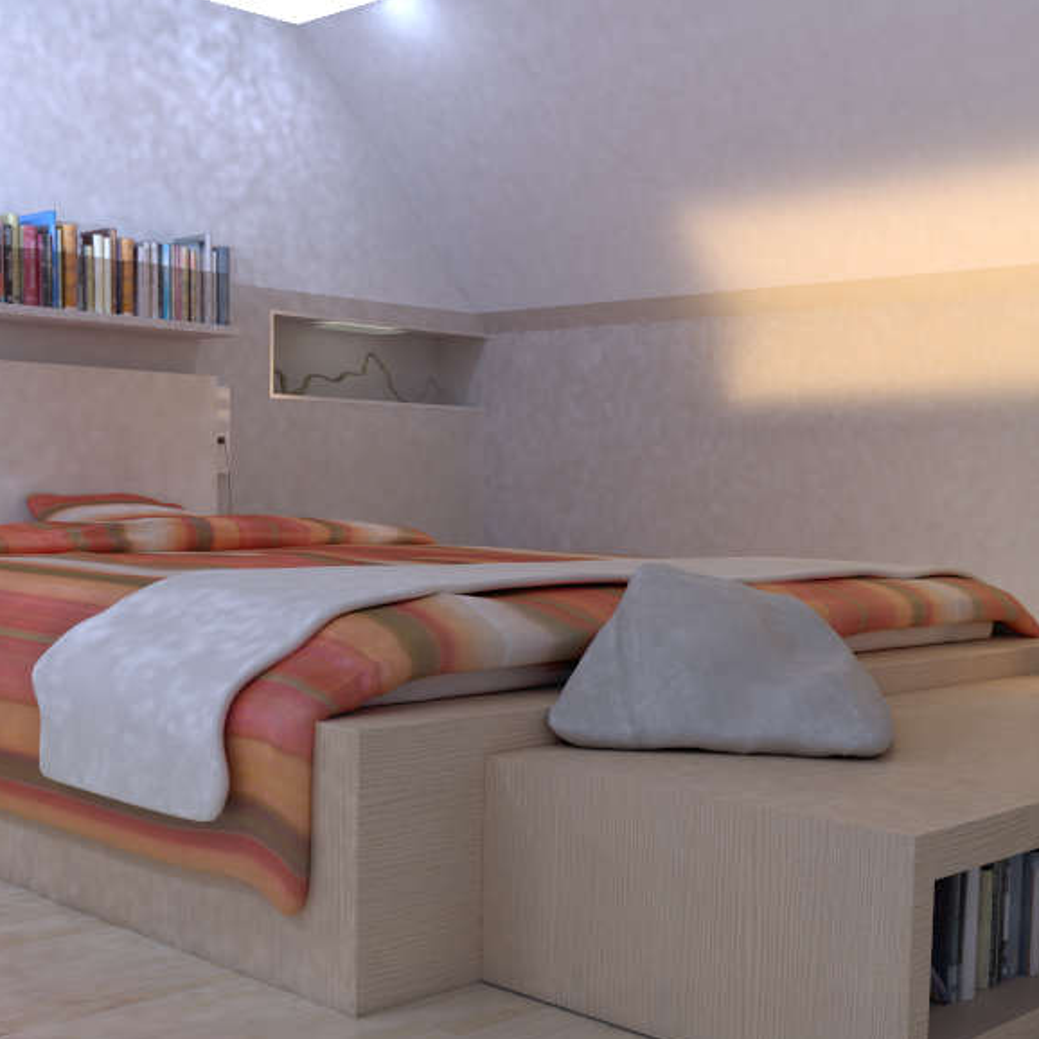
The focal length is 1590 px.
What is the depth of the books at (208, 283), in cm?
508.8
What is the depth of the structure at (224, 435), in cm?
532.0
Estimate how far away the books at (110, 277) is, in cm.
487.1
